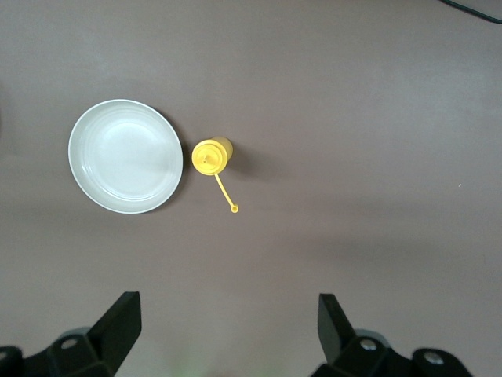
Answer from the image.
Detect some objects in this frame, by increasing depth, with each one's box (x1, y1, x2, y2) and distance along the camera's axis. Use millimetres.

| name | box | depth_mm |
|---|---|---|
| yellow squeeze bottle | [192, 137, 238, 213] | 398 |
| white plate | [68, 100, 183, 214] | 544 |

